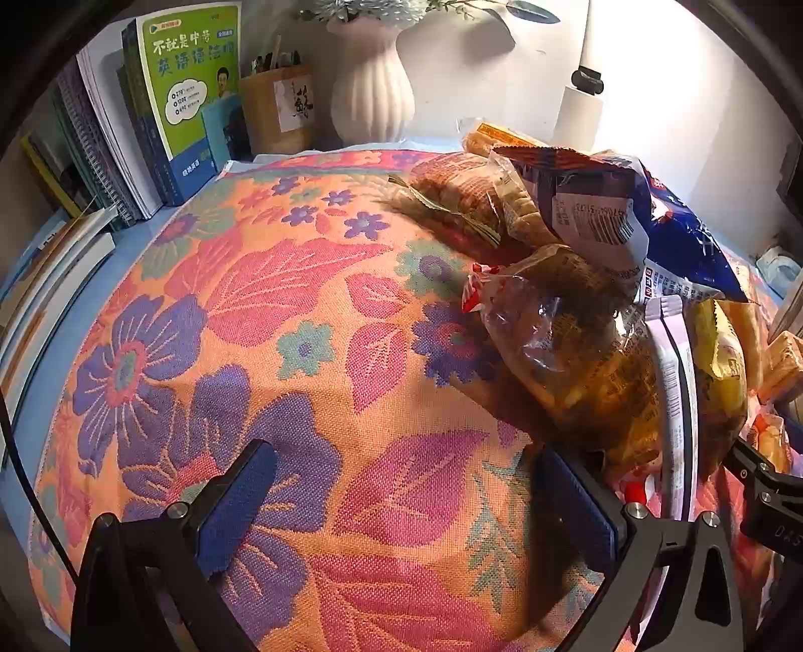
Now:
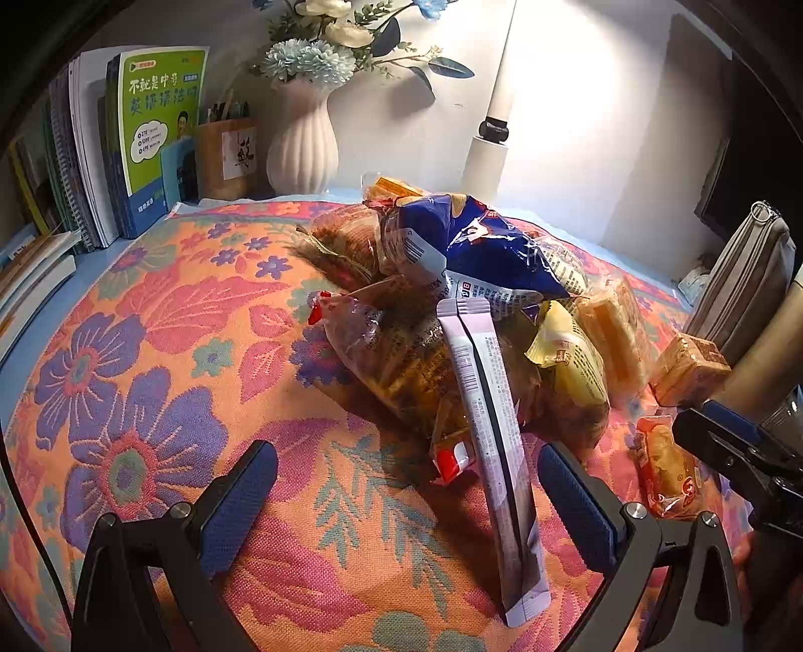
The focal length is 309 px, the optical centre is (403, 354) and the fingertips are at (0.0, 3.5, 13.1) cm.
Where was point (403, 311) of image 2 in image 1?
[579, 297]
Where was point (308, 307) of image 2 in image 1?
[423, 276]
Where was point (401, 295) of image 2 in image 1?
[575, 275]
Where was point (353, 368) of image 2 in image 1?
[516, 368]
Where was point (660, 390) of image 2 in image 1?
[762, 388]
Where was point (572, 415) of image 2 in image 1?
[714, 422]
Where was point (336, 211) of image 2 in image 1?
[437, 159]
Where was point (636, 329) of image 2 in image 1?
[759, 325]
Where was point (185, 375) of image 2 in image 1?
[270, 376]
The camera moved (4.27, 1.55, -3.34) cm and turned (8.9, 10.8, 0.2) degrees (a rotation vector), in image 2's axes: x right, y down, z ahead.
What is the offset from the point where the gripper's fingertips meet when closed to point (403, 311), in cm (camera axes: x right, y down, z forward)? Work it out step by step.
In image 1: (579, 297)
Lens distortion: too large to triangulate
Estimated depth ≈ 13.6 cm
Right of the camera = (x - centre x) * depth / focal length = (403 - 403) * 13.6 / 309 = 0.0 cm
Down from the camera = (y - centre y) * depth / focal length = (311 - 354) * 13.6 / 309 = -1.9 cm
From the fingertips = (right, down, depth) - fingertips = (0.0, -1.9, 13.6) - (0.0, 3.5, 13.1) = (0.0, -5.4, 0.5) cm
Between the fingers? no
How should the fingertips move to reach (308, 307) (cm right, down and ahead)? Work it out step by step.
In image 1: (423, 276)
Lens distortion: too large to triangulate
Estimated depth ≈ 19.7 cm
Right of the camera ≈ -6.3 cm
Down from the camera ≈ -3.1 cm
From the fingertips = (right, down, depth) - fingertips = (-6.3, -3.1, 19.7) - (0.0, 3.5, 13.1) = (-6.3, -6.6, 6.6) cm
Between the fingers? no
